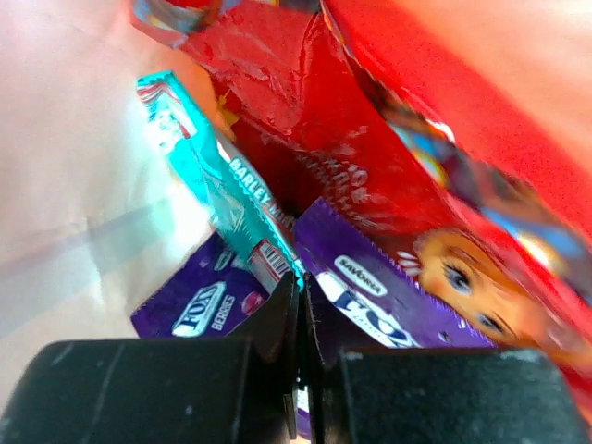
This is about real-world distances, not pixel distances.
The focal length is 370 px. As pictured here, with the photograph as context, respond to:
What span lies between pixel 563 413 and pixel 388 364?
15 mm

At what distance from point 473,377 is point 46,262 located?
27.8 cm

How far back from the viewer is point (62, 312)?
0.236 meters

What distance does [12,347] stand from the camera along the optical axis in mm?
225

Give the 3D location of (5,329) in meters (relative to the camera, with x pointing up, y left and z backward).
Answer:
(-0.064, 0.188, -0.226)

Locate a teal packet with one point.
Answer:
[199, 166]

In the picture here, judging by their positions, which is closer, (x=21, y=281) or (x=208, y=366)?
(x=208, y=366)

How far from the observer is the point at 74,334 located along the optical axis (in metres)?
0.235

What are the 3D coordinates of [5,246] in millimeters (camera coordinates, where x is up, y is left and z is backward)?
(-12, 195, -235)

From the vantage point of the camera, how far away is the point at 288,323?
0.091 meters

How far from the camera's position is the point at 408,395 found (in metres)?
0.031

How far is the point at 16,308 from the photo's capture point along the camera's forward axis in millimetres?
230

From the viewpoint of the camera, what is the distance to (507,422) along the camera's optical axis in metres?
0.029

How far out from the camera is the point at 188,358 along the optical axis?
0.033 m

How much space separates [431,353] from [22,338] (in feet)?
0.911

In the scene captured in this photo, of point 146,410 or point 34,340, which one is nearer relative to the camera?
point 146,410

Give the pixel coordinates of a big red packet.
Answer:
(305, 103)

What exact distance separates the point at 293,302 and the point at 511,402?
0.081m
